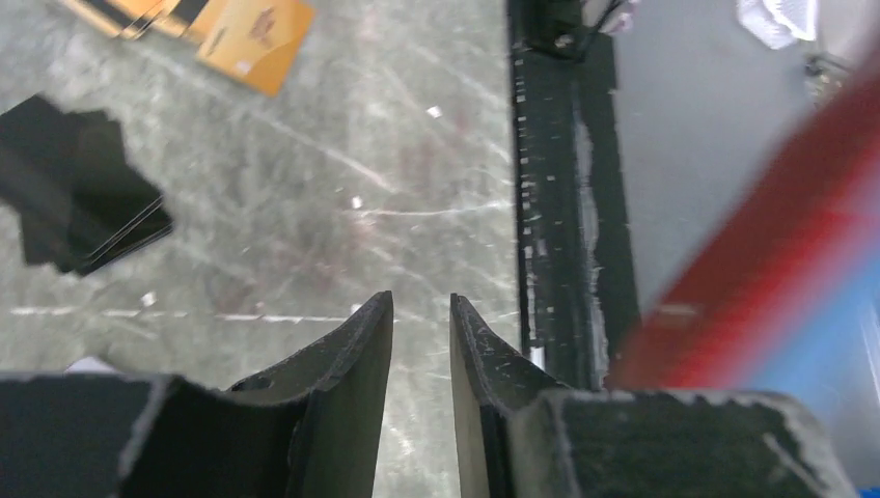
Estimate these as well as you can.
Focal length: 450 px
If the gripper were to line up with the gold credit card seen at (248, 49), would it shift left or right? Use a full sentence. From the hand's current position, the gold credit card seen at (248, 49) is to the left.
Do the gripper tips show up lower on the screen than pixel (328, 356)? No.
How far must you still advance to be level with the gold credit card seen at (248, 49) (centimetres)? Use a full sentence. For the fingertips to be even with the gold credit card seen at (248, 49), the arm must advance 22.7 cm.
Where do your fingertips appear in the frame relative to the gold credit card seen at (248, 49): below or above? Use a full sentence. In the frame, the fingertips are below the gold credit card seen at (248, 49).
